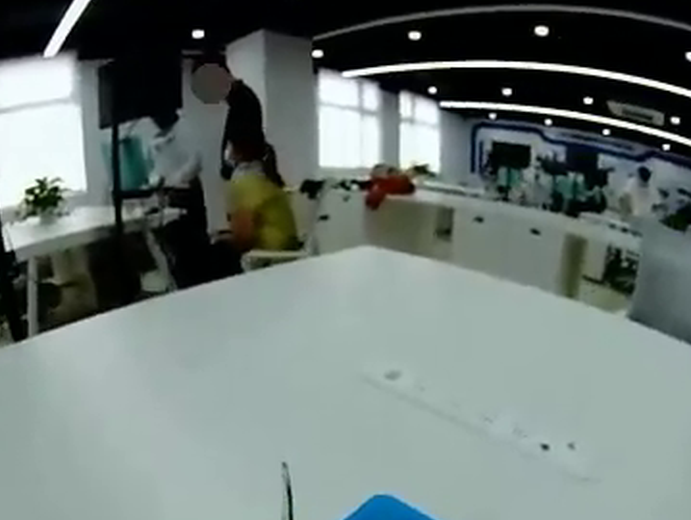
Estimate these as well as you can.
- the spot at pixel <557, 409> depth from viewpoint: 415 mm.
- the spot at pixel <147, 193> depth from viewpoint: 1572 mm.
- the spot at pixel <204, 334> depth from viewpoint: 565 mm.
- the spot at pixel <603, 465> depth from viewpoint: 315 mm.
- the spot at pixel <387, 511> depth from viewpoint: 216 mm.
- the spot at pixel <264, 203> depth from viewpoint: 1887 mm.
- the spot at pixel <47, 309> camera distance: 1744 mm.
